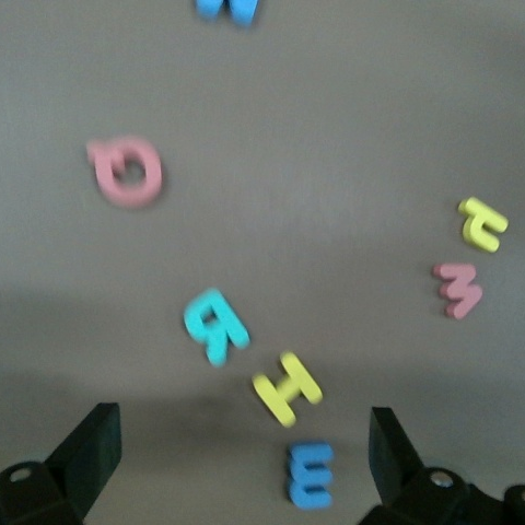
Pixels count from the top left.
Operator: What's the camera's distance to the small pink letter at column 109, row 155?
1) 0.41 m
2) 0.06 m
3) 0.22 m
4) 0.12 m
Robot: 3
Operator: how wide the small pink letter at column 109, row 155 is?
1) 0.03 m
2) 0.01 m
3) 0.02 m
Robot: 1
